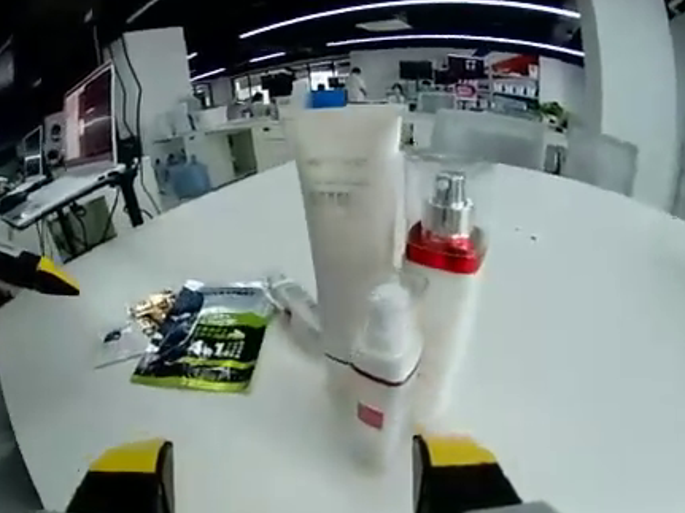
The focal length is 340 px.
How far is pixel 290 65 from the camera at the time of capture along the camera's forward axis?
209.89 inches

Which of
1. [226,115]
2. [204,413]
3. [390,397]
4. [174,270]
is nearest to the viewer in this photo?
[390,397]

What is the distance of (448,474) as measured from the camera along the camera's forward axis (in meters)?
0.07

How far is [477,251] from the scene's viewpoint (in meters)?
0.14

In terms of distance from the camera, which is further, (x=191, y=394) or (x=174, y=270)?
(x=174, y=270)

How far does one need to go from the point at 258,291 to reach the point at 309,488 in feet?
0.76

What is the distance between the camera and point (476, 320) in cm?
29.7

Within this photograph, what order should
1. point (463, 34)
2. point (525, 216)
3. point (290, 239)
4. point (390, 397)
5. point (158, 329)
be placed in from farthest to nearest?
point (463, 34) > point (525, 216) > point (290, 239) > point (158, 329) > point (390, 397)

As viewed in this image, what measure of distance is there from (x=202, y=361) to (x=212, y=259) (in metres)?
0.21

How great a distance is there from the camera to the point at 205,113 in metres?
3.36

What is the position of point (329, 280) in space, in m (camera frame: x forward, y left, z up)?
(0.189, 0.007, -0.013)

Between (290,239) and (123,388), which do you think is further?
(290,239)

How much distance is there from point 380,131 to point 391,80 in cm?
597.9

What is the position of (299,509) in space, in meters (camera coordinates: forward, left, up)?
(0.149, 0.019, -0.143)

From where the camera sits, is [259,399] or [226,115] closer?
[259,399]

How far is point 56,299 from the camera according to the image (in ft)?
1.21

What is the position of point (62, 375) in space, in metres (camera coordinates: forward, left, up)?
(0.233, 0.280, -0.115)

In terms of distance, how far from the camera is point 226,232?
0.53 m

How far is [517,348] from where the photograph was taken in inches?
10.17

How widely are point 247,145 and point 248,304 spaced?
380.3cm

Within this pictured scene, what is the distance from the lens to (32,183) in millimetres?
965

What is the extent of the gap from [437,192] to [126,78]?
475.0cm

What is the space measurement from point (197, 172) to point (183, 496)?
3616mm
